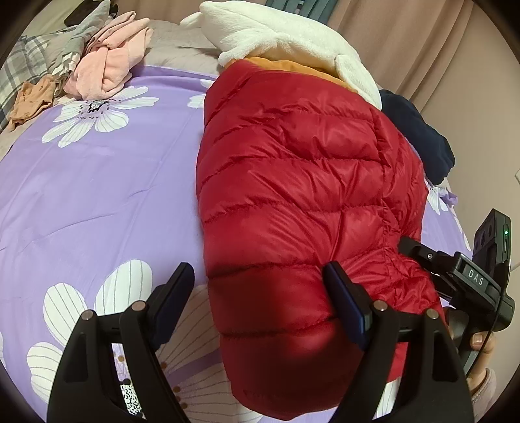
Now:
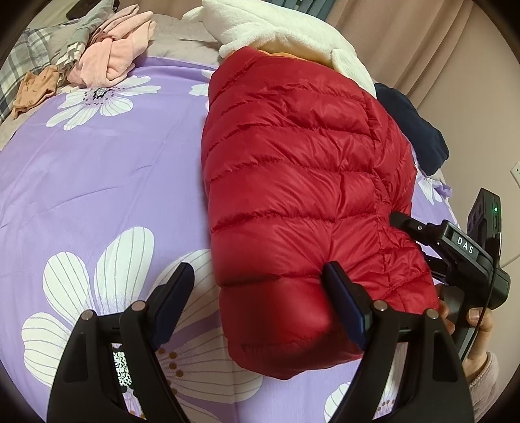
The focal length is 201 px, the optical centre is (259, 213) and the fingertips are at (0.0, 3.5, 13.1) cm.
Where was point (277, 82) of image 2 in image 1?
[273, 103]
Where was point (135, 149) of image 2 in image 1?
[130, 171]
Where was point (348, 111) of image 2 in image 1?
[354, 135]
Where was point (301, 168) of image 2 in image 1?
[300, 211]
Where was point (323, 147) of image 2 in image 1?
[324, 185]
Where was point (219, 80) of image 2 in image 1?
[213, 99]
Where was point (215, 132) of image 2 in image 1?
[208, 162]
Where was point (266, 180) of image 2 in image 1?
[263, 226]
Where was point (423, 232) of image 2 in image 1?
[434, 261]
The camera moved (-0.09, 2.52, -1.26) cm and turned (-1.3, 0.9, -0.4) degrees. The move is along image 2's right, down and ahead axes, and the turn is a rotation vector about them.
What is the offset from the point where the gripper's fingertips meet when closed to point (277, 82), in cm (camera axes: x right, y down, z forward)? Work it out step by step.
Same point in image 1: (273, 103)
Lens distortion: too large to triangulate
Estimated depth ≈ 12.8 cm
Right of the camera ≈ 1.3 cm
Down from the camera ≈ -9.9 cm
Offset = (right, down, depth) - fingertips = (1.3, -9.9, 12.8) - (0.0, 3.5, 13.1) = (1.3, -13.4, -0.3) cm
Is that point where the fingertips would close? no
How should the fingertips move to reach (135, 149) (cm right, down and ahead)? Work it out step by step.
Same point in image 1: (130, 171)
Lens distortion: too large to triangulate
Estimated depth ≈ 21.7 cm
Right of the camera ≈ -16.4 cm
Down from the camera ≈ -8.4 cm
Offset = (right, down, depth) - fingertips = (-16.4, -8.4, 21.7) - (0.0, 3.5, 13.1) = (-16.4, -11.9, 8.6) cm
Is that point where the fingertips would close? no
